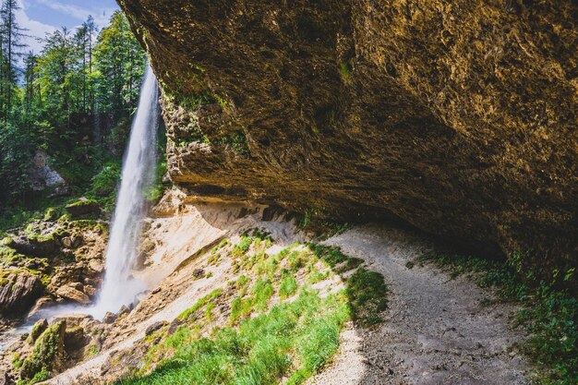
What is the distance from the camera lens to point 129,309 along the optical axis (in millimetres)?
18859

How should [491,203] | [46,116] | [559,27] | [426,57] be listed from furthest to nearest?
[46,116] > [491,203] > [426,57] > [559,27]

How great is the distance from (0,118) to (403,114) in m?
48.8

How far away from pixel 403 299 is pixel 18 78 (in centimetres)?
5358

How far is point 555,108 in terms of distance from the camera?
4.44 metres

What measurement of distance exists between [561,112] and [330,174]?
23.9 ft

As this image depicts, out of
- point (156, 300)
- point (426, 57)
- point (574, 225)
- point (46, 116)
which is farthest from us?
point (46, 116)

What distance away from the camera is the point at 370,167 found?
9.82 m

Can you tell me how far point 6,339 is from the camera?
61.4ft

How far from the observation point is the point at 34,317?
20594 millimetres

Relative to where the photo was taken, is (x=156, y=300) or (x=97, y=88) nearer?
(x=156, y=300)

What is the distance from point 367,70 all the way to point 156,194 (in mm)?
24937

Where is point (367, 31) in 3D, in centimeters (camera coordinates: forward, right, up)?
(547, 128, 264)

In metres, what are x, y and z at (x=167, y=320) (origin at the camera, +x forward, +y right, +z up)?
(14.67, -5.36, -5.67)

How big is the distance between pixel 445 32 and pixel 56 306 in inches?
1013

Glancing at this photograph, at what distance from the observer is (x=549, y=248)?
267 inches

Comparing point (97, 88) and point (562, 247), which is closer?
point (562, 247)

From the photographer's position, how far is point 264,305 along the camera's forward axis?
460 inches

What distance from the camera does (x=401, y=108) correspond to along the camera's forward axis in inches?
272

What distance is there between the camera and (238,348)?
26.0ft

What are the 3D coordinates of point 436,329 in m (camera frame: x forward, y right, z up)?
(6.57, 2.91, -2.70)

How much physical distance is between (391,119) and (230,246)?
14748mm

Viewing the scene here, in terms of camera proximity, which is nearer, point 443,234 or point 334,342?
point 334,342
